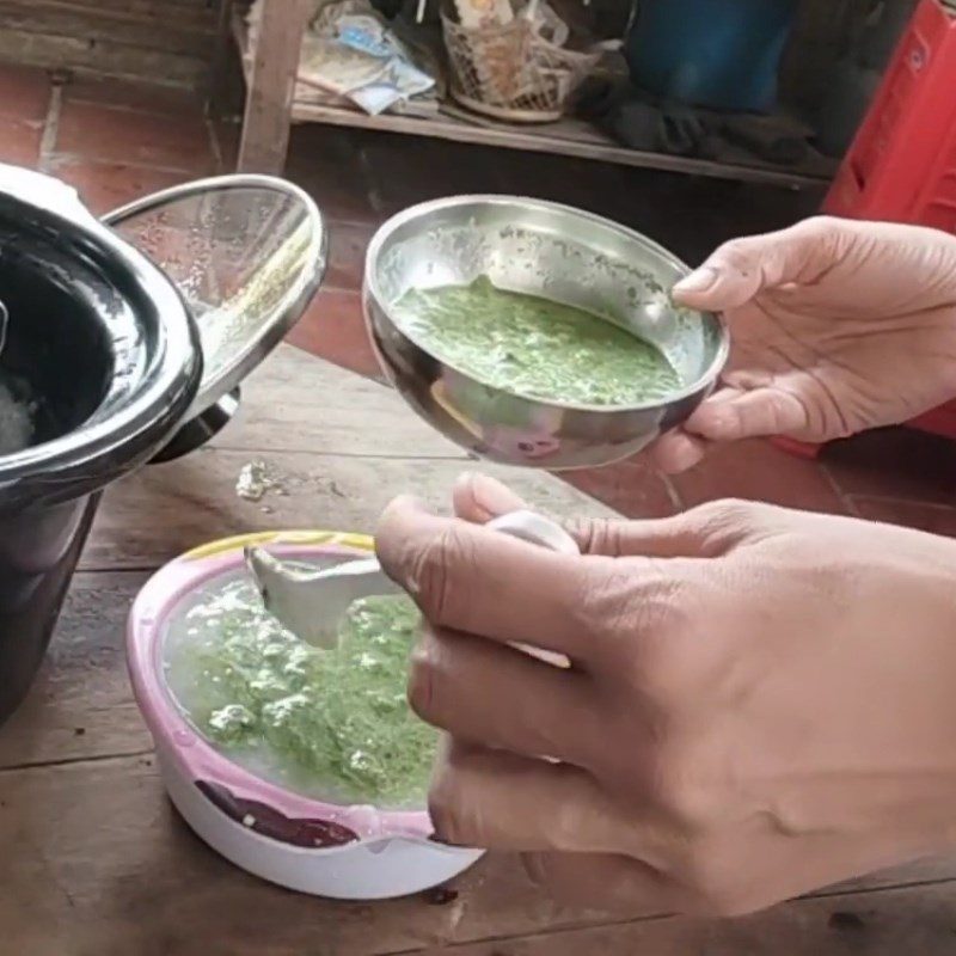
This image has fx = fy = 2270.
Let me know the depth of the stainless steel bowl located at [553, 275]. About 91.1 cm.
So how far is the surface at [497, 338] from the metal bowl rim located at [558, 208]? Straight line: 7.5 cm.
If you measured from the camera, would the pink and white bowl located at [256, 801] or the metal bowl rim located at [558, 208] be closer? The pink and white bowl.
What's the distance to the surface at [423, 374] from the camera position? 80.5 cm or so.
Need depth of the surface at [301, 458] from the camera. 93.6 cm, roughly.
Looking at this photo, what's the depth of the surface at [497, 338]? I'd say 86.7 cm.
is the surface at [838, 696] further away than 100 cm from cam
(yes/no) no
